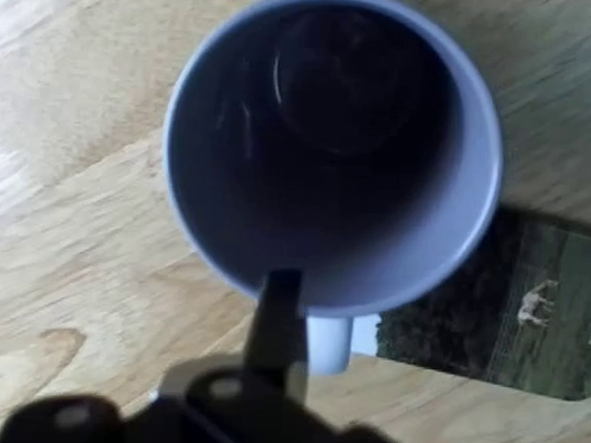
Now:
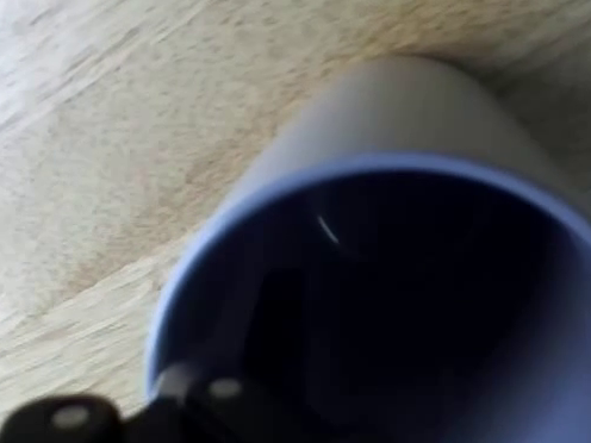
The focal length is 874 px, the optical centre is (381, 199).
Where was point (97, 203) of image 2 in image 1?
[106, 92]
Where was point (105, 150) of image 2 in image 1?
[115, 49]
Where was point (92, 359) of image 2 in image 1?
[94, 223]
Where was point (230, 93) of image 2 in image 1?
[216, 7]
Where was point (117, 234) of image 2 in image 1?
[121, 118]
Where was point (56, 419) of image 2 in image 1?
on the gripper
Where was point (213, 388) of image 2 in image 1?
on the gripper
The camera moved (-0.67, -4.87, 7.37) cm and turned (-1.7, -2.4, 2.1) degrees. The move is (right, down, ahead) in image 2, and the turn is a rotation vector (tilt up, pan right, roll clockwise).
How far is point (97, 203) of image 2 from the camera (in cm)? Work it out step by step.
In image 1: (106, 92)
Lens distortion: small
Corrected for the turn = (106, 92) rotated by (1.7, 2.4, -2.1) degrees = (141, 76)
Disparity in y = 76 - 203 = -127 px
Pixels from centre = 76 - 199 = -123 px
Depth = (focal length × move down - pixels from centre × move ahead) / disparity = (874 × (-4.87) - (-123) × 7.37) / (-127) = (-4256.38 - (-906.51)) / (-127) = -3349.87 / (-127) = 26.4 cm
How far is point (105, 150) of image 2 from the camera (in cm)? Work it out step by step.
In image 1: (115, 49)
Lens distortion: small
Corrected for the turn = (115, 49) rotated by (1.7, 2.4, -2.1) degrees = (147, 33)
Disparity in y = 33 - 150 = -117 px
Pixels from centre = 33 - 199 = -166 px
Depth = (focal length × move down - pixels from centre × move ahead) / disparity = (874 × (-4.87) - (-166) × 7.37) / (-117) = (-4256.38 - (-1223.42)) / (-117) = -3032.96 / (-117) = 25.9 cm
